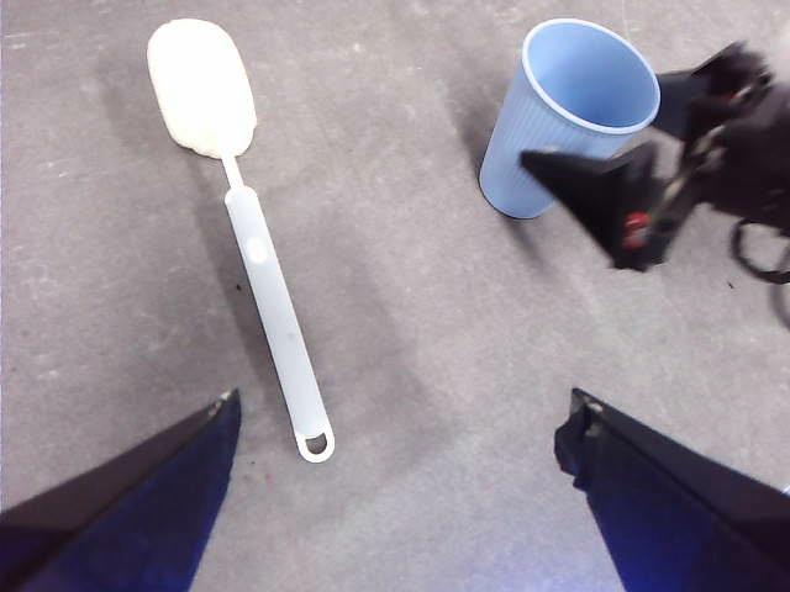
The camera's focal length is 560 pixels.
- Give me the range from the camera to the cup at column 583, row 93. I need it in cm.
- 35.7 cm.
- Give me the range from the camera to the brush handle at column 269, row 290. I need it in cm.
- 31.6 cm.
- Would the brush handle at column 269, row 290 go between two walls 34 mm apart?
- Yes.
